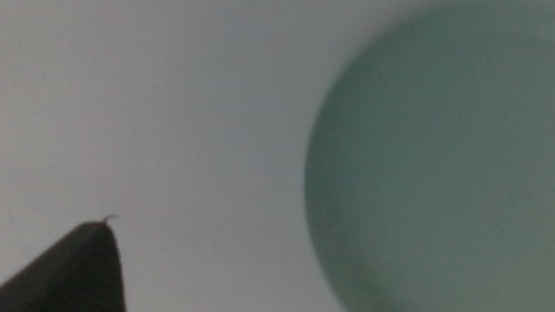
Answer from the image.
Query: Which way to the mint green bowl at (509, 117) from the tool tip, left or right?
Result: right
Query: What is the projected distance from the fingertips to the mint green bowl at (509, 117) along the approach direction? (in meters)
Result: 0.218m
